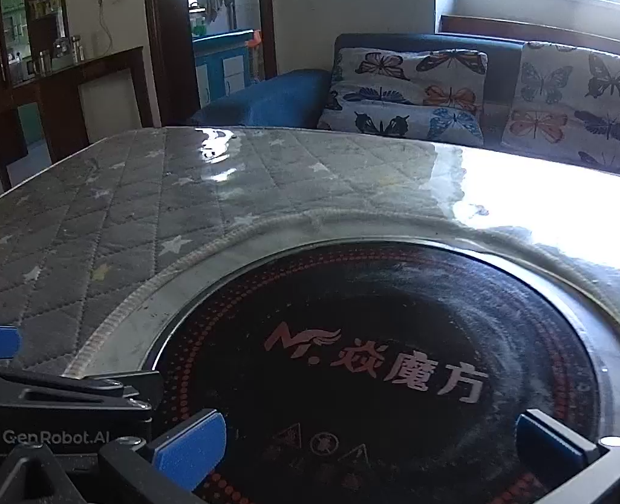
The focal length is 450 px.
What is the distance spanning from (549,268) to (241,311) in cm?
19.7

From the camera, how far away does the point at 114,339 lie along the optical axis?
0.806 ft

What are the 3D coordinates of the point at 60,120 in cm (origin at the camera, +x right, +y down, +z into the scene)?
(-165.4, -89.5, 254.3)

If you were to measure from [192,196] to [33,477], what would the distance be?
0.36 metres

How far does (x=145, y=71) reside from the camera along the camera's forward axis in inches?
97.55

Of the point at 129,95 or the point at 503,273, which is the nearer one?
the point at 503,273

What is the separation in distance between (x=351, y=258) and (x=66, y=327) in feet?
0.64

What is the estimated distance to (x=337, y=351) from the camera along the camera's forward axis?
0.22m

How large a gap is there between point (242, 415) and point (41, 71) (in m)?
3.16

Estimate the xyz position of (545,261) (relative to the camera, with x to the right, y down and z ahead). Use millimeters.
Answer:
(155, 4, 270)

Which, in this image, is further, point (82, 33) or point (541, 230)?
point (82, 33)

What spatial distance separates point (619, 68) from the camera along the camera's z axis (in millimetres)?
1248

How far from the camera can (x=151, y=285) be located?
290 mm

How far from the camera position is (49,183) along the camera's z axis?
0.54 metres

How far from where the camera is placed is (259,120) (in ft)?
4.68

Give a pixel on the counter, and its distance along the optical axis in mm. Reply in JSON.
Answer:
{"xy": [127, 224], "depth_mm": 377}

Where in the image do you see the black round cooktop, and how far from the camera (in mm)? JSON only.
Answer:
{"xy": [370, 370], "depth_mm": 209}

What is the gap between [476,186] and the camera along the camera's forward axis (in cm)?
37.8

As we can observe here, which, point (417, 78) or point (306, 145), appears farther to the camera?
point (417, 78)
